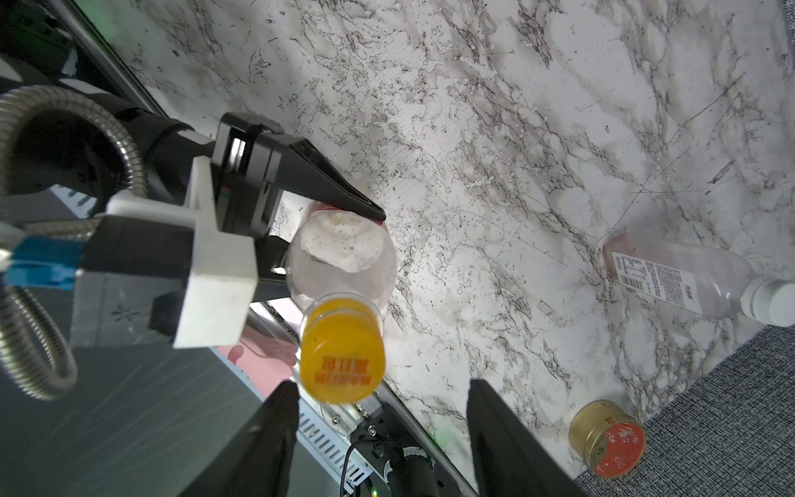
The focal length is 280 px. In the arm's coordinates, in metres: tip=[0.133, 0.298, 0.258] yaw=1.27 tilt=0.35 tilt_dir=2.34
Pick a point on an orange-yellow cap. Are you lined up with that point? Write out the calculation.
Orange-yellow cap: at (342, 353)
Going straight down, the gripper lands at: (386, 388)
Offset right in the image ≈ -0.016 m
Offset up in the image ≈ 0.013 m
Image right, in the arm's axes = (cos(yaw), sin(yaw)) = (cos(1.27), sin(1.27)) = (0.296, 0.955)
Image up, in the arm's axes = (-sin(yaw), cos(yaw)) = (-0.955, 0.296)
Move = offset right × image right + offset up × image up = -0.016 × (0.296, 0.955) + 0.013 × (-0.955, 0.296) = (-0.017, -0.011) m
Goal = tip + move = (0.133, 0.298) + (-0.017, -0.011) = (0.116, 0.287) m
Distance to move = √((-0.017)² + (-0.011)²) = 0.02025 m
Lined up (within 0.02 m)? 0.02025 ≥ 0.02, so no
